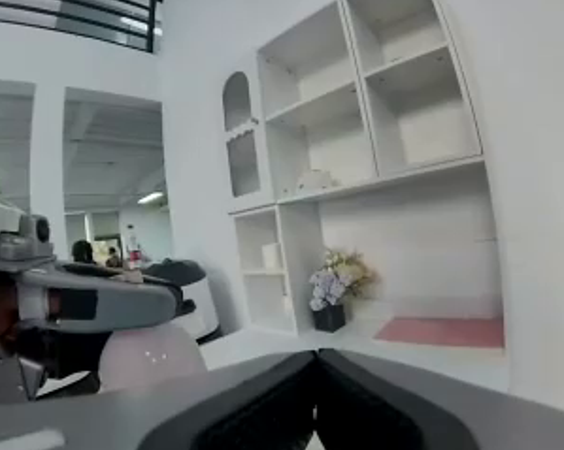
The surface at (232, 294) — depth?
It's roughly 164 cm from the lens.

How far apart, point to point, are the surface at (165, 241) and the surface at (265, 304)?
458 cm

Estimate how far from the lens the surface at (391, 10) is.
Roughly 80 cm.

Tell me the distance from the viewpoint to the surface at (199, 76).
Close to 174 cm.

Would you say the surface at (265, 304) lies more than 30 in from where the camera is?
Yes.

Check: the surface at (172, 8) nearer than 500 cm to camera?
Yes.

